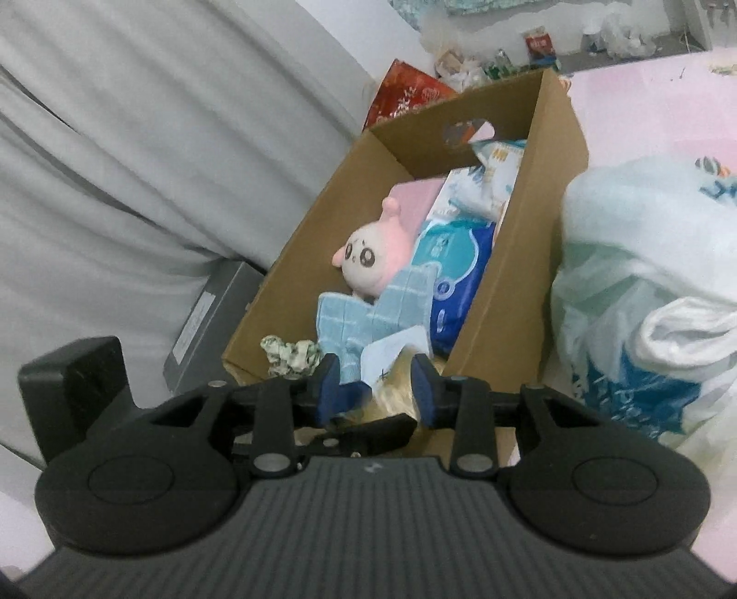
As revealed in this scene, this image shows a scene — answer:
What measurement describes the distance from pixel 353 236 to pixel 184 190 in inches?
48.17

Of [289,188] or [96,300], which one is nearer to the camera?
[96,300]

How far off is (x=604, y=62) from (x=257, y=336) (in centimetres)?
170.4

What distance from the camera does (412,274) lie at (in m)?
0.33

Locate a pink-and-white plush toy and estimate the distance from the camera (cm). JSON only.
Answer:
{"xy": [373, 257], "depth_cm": 37.9}

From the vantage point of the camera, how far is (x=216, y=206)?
1371 mm

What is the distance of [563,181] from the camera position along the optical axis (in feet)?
0.82

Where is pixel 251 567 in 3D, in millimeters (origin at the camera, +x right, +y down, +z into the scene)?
(-17, 38, 34)

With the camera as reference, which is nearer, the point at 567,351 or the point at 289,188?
the point at 567,351

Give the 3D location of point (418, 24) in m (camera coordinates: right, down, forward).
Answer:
(0.218, -1.396, 1.403)

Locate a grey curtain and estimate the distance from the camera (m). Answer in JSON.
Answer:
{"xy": [115, 161], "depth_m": 1.043}

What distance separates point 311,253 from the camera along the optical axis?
429mm

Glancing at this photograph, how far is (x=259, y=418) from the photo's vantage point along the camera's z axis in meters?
0.07

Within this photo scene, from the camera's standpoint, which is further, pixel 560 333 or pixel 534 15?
pixel 534 15

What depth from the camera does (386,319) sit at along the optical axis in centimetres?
33.1

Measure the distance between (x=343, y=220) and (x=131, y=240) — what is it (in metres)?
1.19

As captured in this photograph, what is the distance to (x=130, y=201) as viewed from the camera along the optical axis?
1121 millimetres

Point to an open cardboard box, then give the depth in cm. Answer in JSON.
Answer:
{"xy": [529, 184], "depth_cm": 21.0}

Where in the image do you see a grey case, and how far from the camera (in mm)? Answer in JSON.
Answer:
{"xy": [212, 322], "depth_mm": 1270}

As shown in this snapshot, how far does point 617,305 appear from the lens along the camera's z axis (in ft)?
0.47

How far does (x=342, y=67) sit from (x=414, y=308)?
144.3 centimetres
